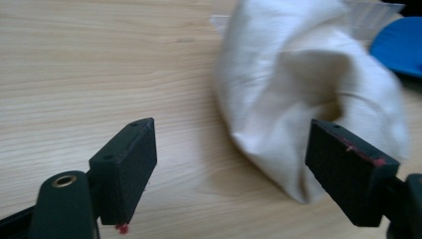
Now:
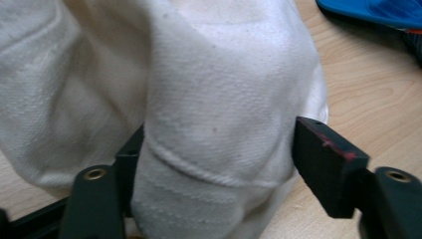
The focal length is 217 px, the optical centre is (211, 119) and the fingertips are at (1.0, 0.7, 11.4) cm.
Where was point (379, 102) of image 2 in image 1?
out of view
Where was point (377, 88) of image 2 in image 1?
[420, 129]
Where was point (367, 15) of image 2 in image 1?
[417, 73]
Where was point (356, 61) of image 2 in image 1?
[411, 106]
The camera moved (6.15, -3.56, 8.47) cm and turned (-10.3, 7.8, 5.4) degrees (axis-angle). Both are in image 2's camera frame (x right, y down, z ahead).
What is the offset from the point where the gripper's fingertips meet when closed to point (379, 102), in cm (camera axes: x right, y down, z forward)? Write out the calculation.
Match in image 1: out of view, so can't triangulate
Estimated depth ≈ 20.8 cm
Right of the camera ≈ 16.4 cm
Down from the camera ≈ -1.7 cm
Offset = (right, down, depth) - fingertips = (16.4, -1.7, 20.8) - (1.0, 0.7, 11.4) = (15.4, -2.4, 9.4) cm
Would closing now pinch that exact spot? no
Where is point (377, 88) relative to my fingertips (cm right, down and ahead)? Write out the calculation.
Match in image 1: (420, 129)
Lens distortion: small, but there's too little parallax to triangulate reliably
Estimated depth ≈ 21.8 cm
Right of the camera ≈ 16.9 cm
Down from the camera ≈ -3.2 cm
Offset = (right, down, depth) - fingertips = (16.9, -3.2, 21.8) - (1.0, 0.7, 11.4) = (15.9, -3.9, 10.4) cm
Would closing now pinch that exact spot? no
